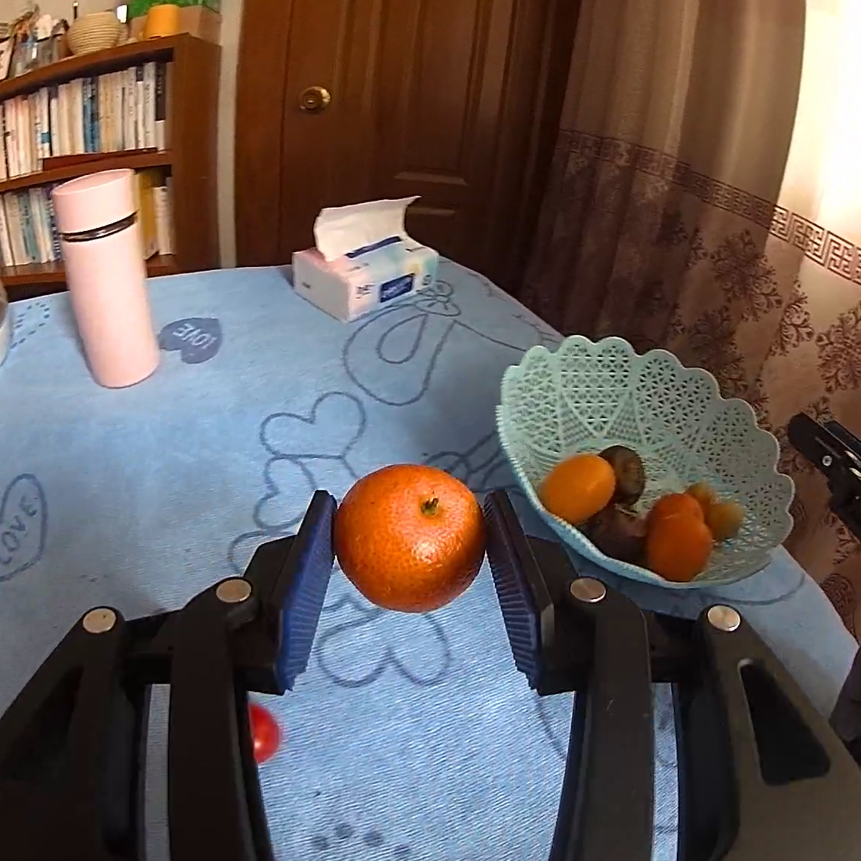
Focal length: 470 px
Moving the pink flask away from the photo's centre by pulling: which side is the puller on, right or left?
left
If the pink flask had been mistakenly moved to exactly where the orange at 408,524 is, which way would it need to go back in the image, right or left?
left
